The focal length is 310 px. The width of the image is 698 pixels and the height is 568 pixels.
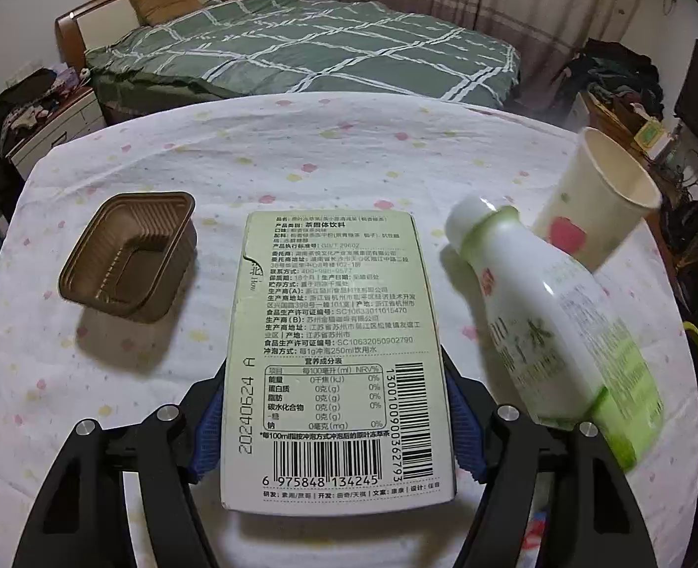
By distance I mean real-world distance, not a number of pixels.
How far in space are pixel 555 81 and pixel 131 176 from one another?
293.2 cm

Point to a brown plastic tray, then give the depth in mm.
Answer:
(131, 257), 134 mm

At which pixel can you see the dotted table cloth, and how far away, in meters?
(287,158), 0.174 meters

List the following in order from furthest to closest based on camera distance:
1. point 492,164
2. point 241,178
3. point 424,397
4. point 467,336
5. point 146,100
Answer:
point 146,100, point 492,164, point 241,178, point 467,336, point 424,397

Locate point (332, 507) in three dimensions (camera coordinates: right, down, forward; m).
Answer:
(-0.004, 0.061, 0.067)

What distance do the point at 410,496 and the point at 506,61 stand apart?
1592mm

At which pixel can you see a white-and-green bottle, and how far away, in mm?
[549, 327], 97 mm

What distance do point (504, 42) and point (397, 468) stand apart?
2232 millimetres

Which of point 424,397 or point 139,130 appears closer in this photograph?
point 424,397

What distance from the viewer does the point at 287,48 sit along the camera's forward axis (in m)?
0.80

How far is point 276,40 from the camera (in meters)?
0.86

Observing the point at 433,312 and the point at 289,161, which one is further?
the point at 289,161

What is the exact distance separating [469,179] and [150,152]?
21.9 centimetres

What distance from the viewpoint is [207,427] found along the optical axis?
0.07 meters

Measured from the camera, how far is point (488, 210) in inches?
5.01

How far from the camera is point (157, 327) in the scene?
119 millimetres

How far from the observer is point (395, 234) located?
0.12m

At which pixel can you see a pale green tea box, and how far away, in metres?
(336, 357), 0.090 metres

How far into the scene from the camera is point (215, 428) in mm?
74

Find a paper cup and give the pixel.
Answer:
(594, 208)

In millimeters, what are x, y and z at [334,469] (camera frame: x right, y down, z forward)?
(-3, 51, 73)

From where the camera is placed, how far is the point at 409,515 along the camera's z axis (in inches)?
3.59
